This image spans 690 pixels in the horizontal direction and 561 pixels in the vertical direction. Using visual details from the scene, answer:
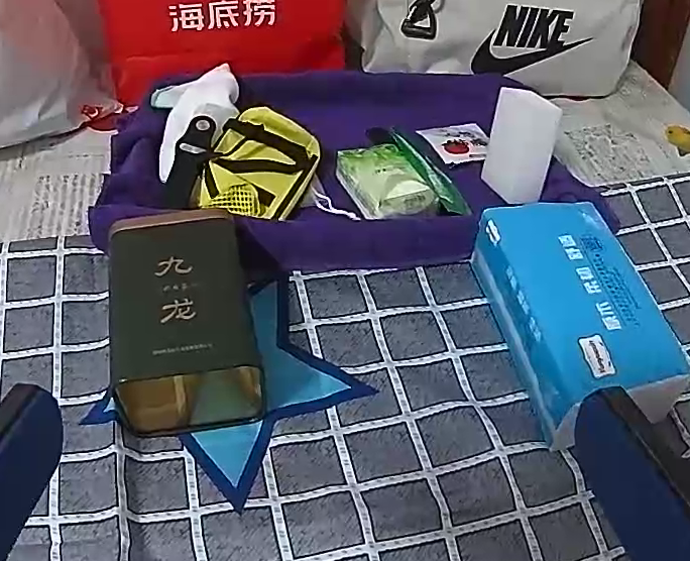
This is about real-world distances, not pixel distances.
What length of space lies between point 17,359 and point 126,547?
15.1 centimetres

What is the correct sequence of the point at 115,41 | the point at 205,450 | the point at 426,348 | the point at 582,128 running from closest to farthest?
1. the point at 205,450
2. the point at 426,348
3. the point at 115,41
4. the point at 582,128

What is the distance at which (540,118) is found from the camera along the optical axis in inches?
17.17

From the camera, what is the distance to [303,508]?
313 mm

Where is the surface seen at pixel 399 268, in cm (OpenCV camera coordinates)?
(3.9, -0.8, 43.8)

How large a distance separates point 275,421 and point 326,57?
35.8 cm

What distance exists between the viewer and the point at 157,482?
31.9 cm

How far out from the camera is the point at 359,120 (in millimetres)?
553

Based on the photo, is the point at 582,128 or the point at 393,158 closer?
the point at 393,158

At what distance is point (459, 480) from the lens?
0.327 metres

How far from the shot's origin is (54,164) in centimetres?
49.2

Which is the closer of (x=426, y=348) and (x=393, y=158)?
(x=426, y=348)

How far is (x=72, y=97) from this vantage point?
50.9 centimetres

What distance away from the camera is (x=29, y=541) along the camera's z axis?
280 mm

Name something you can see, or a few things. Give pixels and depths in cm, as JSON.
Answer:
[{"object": "dark green tin", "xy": [184, 321], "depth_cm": 32.0}]

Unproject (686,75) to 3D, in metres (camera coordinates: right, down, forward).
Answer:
(0.507, -0.287, 0.776)

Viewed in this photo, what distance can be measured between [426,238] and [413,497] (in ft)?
0.592

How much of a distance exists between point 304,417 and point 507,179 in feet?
0.801
